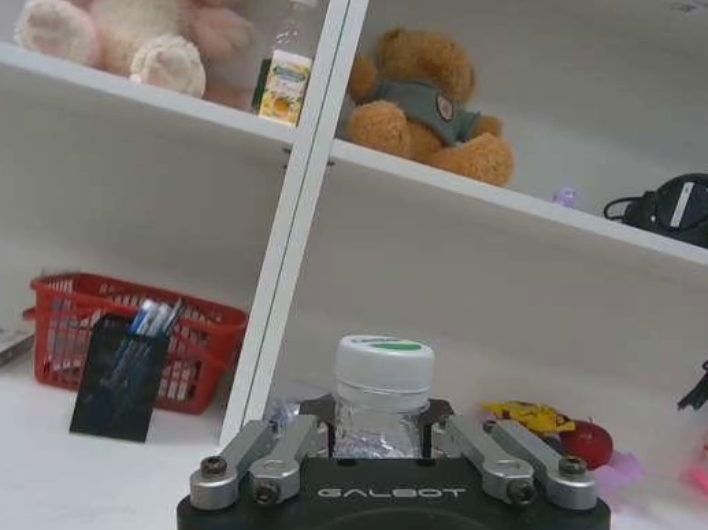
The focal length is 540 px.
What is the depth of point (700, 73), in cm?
84.5
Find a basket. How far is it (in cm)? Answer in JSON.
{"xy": [74, 301], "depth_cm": 58.2}
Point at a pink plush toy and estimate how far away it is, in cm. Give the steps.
Position in the image: (144, 18)
Opposite edges: (17, 26), (251, 26)
Apparent span = 251 - 17 = 234 px
True span: about 24.7 cm
Depth = focal length * true span / apparent span = 540 * 24.7 / 234 = 57.0 cm
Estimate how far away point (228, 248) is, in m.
0.777
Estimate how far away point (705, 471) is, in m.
0.878
